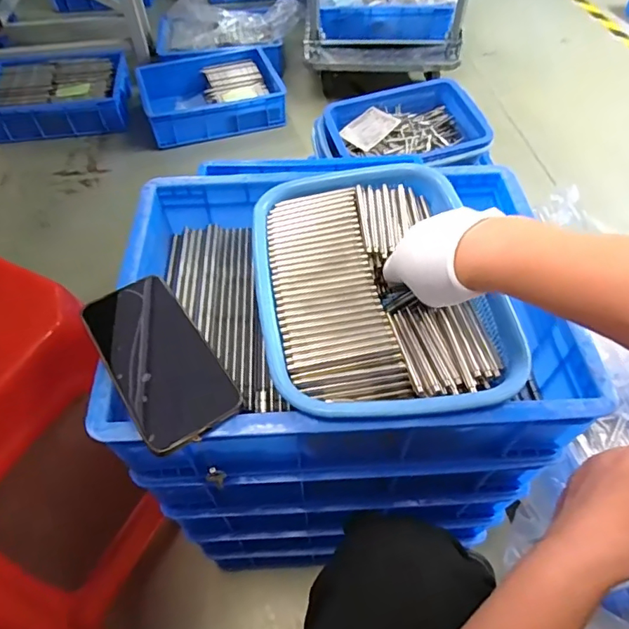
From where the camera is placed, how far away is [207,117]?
1386mm

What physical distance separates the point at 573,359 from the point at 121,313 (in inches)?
15.00

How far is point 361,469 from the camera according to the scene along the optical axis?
0.453 metres

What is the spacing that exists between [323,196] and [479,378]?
254mm

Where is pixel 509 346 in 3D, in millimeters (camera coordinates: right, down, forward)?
(161, 26, 409)

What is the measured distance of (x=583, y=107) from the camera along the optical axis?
142.9cm

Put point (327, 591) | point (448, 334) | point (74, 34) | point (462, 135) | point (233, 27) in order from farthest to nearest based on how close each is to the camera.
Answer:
point (74, 34), point (233, 27), point (462, 135), point (448, 334), point (327, 591)

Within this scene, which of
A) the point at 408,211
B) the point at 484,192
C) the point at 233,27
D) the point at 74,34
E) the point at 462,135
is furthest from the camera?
the point at 74,34

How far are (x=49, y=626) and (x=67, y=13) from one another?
215.7 cm

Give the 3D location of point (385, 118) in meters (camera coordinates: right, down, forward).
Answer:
(0.153, -0.423, 1.066)

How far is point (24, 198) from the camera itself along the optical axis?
1.337m

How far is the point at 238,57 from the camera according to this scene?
5.027ft

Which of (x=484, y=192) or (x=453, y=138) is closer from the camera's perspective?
(x=484, y=192)

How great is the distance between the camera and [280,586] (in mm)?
742

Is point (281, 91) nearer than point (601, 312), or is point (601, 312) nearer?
point (601, 312)

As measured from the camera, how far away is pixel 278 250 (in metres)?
0.486

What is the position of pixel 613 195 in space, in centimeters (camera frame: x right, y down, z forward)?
(80.5, -32.0, 133.1)

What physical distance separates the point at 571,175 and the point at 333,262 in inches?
44.71

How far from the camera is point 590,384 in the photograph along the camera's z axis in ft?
1.296

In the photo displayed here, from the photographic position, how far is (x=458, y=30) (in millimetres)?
1384

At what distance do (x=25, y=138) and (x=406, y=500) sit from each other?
1533 mm

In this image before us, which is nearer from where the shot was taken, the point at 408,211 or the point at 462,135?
the point at 408,211

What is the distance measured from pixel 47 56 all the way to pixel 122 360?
1588mm
